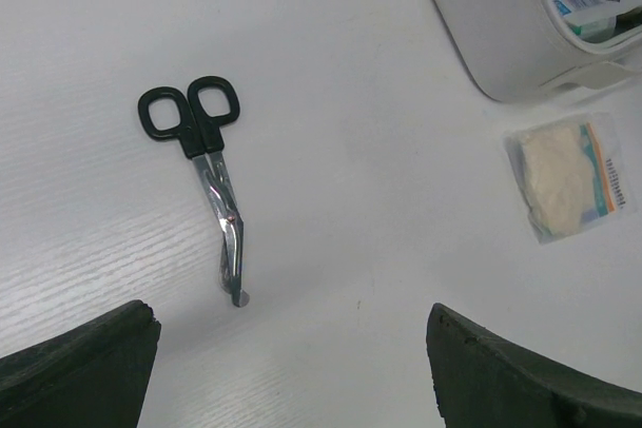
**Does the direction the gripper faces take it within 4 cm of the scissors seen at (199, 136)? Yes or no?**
no

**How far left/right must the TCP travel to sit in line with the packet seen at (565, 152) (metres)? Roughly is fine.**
Approximately 0.22 m to the right.

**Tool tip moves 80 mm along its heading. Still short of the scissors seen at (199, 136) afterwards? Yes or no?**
yes

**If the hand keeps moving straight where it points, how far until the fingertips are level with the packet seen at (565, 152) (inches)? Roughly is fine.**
Roughly 9 in.

